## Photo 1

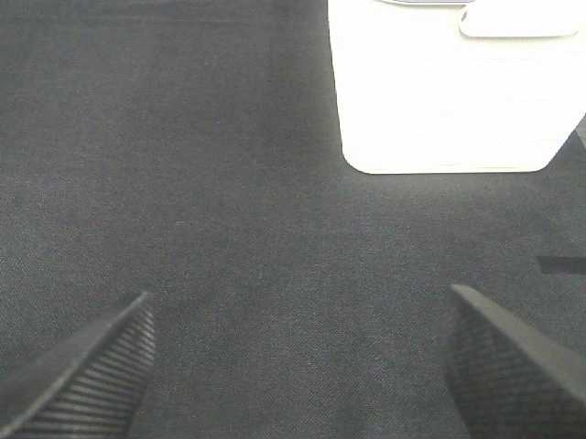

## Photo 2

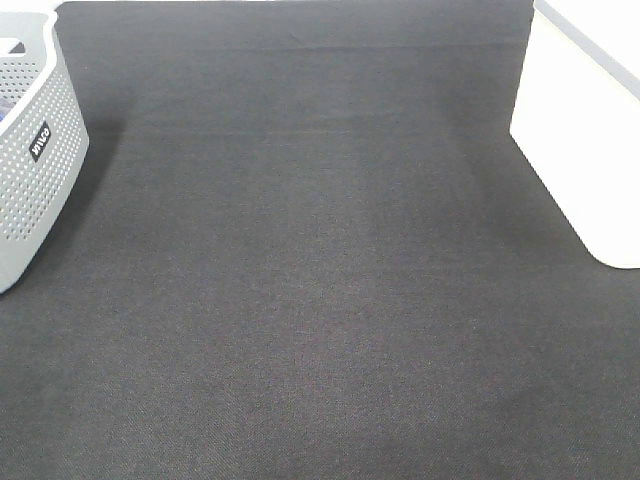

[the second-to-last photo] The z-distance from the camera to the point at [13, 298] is 379 mm.
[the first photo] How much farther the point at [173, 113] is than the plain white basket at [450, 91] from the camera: 152 mm.
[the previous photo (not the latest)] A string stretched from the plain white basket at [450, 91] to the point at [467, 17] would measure 70 mm.
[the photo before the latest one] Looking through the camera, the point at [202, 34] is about 629 mm away.
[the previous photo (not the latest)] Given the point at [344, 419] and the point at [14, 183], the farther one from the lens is the point at [14, 183].
